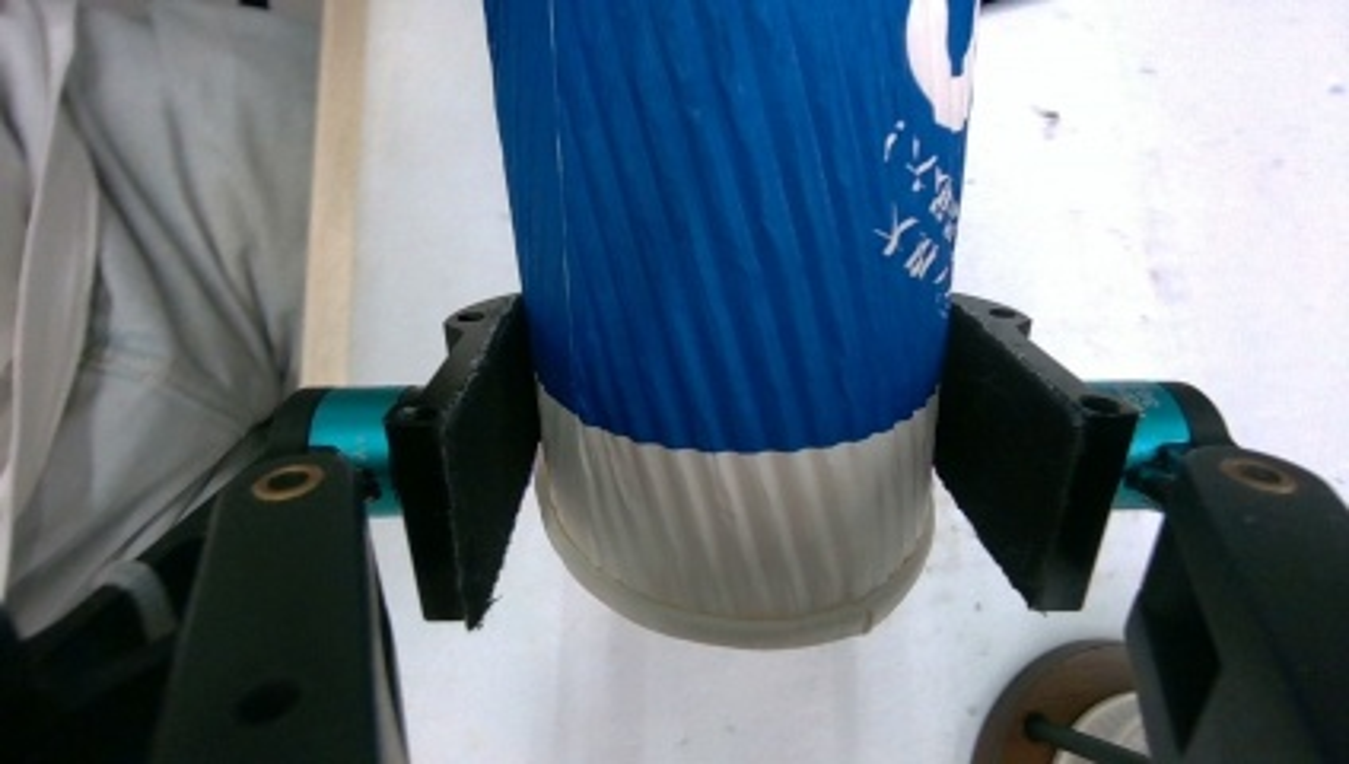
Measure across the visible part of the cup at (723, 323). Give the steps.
Real span ≈ 5.4 cm
Endpoints: (529, 323), (946, 323)
Span in the image = 946 - 529 = 417 px
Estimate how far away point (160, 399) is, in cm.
26.7
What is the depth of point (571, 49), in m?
0.07
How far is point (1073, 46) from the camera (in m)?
0.29
